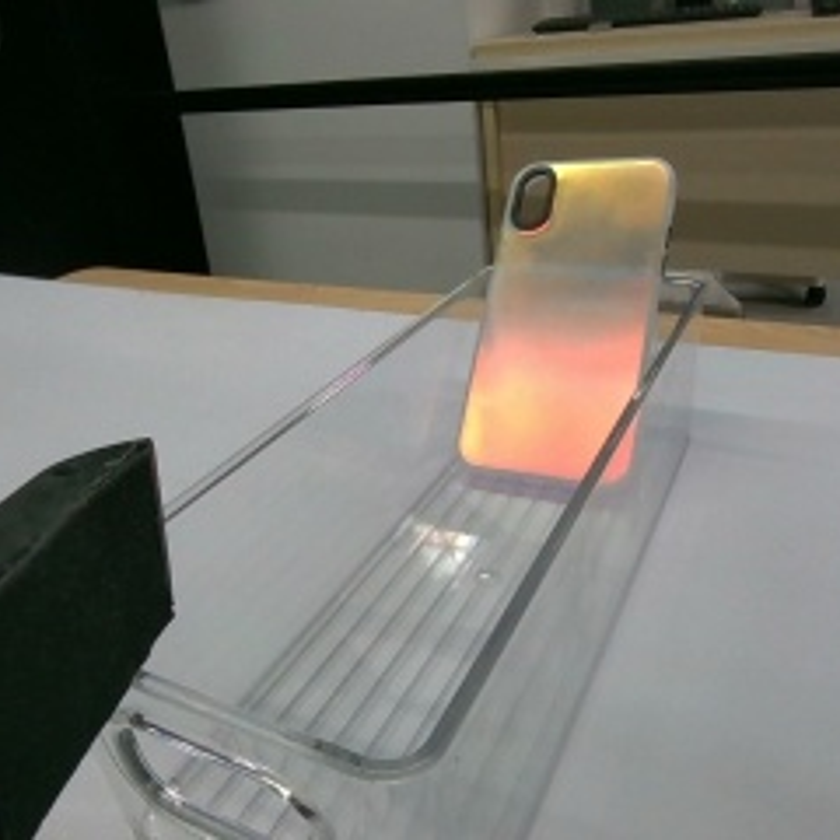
open gripper how much for the phone seen at column 589, row 218?
(A) 128 millimetres
(B) 71 millimetres
Answer: (B) 71 millimetres
How long is the phone seen at column 589, row 218 at its longest point?
(A) 83 millimetres
(B) 139 millimetres
(C) 50 millimetres
Answer: (B) 139 millimetres
What distance separates the phone seen at column 589, row 218 from the camera?
(A) 701 millimetres
(B) 152 millimetres
(C) 1509 millimetres
(D) 326 millimetres
Answer: (D) 326 millimetres
